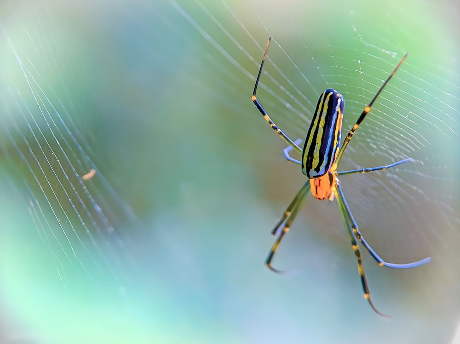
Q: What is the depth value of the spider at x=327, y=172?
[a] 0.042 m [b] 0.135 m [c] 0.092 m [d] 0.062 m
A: [b]
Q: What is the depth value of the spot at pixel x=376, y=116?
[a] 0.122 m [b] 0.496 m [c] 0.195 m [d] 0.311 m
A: [c]
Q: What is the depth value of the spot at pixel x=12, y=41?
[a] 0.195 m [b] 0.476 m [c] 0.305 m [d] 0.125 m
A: [a]
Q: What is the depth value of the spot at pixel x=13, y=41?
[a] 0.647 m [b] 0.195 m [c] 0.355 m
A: [b]
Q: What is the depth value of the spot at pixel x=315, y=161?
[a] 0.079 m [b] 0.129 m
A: [b]
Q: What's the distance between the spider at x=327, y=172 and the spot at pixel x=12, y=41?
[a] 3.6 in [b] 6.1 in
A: [b]
